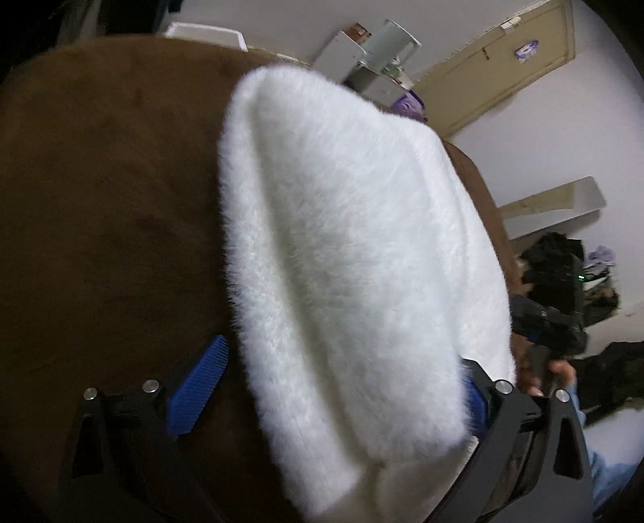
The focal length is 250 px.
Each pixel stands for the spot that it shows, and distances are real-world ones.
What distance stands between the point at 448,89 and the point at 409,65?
504 millimetres

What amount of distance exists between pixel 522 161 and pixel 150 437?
102.70 inches

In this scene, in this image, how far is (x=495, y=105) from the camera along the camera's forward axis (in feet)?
5.020

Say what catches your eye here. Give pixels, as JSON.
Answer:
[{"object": "white fluffy garment", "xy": [354, 250]}, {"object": "beige door", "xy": [502, 60]}]

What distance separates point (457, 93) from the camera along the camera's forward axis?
138.4 centimetres

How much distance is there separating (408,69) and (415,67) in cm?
5.4

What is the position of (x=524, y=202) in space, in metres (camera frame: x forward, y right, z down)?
(1.740, 1.942, -0.617)

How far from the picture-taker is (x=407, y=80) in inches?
39.48

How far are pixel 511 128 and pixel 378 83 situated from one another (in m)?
1.651

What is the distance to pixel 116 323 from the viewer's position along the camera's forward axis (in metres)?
0.073

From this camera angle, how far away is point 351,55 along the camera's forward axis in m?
0.783

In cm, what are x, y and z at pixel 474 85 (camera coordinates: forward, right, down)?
(128.3, 120.0, -144.4)

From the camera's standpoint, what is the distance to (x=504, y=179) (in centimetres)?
175.9

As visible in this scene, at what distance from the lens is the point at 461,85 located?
128.7 centimetres

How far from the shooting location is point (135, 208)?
3.58 inches
